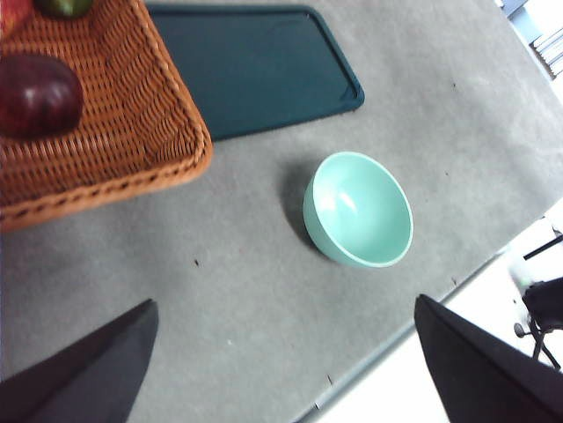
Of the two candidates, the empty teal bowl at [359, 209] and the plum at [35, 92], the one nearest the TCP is the plum.
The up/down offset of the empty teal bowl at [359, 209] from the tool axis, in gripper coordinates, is 0.083 m down.
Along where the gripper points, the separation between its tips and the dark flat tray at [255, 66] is 0.391 m.
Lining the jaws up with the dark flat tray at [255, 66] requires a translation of 0.039 m left and 0.067 m up.
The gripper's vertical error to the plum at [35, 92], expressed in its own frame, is 0.052 m up.
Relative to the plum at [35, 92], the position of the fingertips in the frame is lower.
